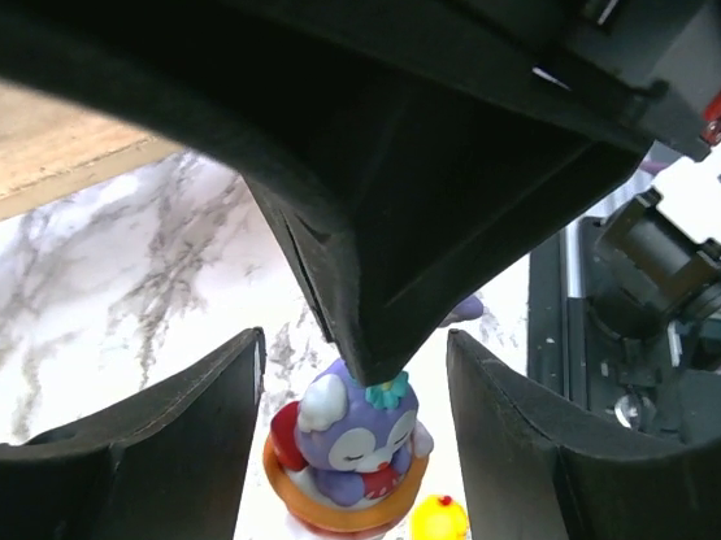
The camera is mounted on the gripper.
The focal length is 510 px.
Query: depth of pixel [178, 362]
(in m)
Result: It's 0.438 m away.
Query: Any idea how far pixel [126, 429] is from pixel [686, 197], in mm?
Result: My estimate is 327 mm.
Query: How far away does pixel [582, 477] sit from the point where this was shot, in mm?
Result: 51 mm or so.
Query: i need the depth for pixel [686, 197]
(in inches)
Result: About 11.7 in from the camera.
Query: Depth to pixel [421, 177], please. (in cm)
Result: It's roughly 7.8 cm from the lens.
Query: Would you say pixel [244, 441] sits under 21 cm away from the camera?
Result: yes
